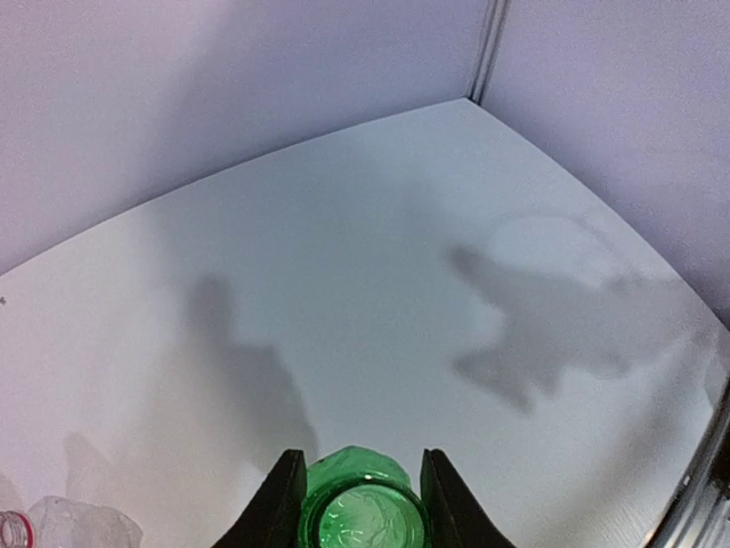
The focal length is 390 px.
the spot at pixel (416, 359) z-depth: 380 mm
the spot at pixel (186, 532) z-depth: 256 mm
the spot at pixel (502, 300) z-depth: 432 mm
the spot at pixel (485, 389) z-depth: 364 mm
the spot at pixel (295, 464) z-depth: 84 mm
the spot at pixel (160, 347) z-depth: 360 mm
